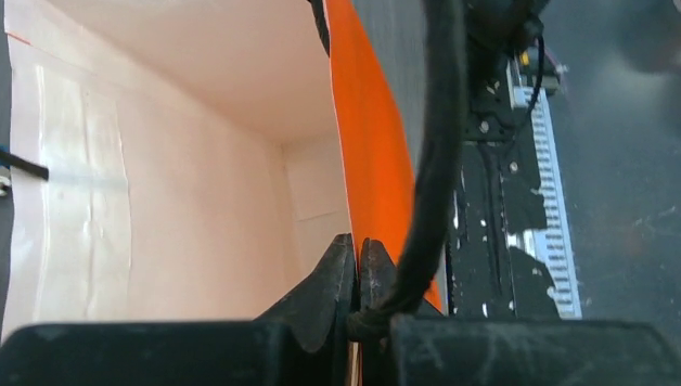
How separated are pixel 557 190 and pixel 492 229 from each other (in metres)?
0.089

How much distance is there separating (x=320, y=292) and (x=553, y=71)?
0.543m

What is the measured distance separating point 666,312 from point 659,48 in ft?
1.091

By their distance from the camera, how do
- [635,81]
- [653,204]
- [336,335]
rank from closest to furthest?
[336,335] → [653,204] → [635,81]

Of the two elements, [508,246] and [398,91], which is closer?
[508,246]

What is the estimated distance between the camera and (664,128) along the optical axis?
1.723ft

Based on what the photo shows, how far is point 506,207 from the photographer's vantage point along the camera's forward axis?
0.485 m

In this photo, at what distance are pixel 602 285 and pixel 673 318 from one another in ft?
0.250

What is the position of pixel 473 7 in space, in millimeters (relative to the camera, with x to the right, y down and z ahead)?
(122, -171, 422)

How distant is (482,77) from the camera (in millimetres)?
510

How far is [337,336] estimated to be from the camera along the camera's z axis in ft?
0.257

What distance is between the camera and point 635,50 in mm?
564

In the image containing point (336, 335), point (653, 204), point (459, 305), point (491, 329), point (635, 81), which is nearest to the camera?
point (491, 329)

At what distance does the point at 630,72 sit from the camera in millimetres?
552

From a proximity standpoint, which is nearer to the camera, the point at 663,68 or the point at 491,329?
the point at 491,329

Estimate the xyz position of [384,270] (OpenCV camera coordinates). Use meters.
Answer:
(0.010, 0.018, 0.110)

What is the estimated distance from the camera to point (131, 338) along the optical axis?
1.36 inches

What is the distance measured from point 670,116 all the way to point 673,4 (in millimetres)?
176

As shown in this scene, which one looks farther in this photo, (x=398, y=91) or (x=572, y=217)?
(x=398, y=91)

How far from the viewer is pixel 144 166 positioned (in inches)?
10.36

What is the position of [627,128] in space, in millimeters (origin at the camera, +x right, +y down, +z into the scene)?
(333, -75, 524)

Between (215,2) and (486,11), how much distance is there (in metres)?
0.273

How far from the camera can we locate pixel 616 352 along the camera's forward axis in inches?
1.26
